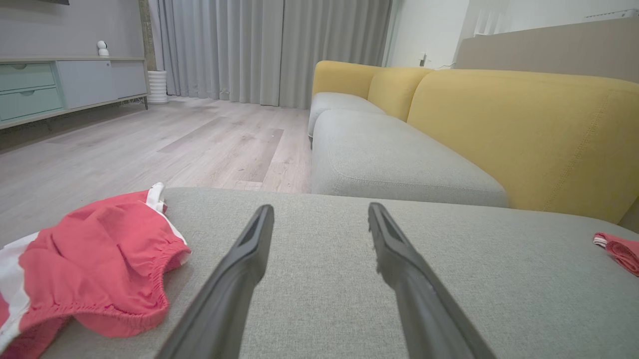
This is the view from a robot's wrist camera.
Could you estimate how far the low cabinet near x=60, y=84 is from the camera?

1.58 m

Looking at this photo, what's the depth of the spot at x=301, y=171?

1.54 m

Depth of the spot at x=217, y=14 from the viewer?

3.21 m

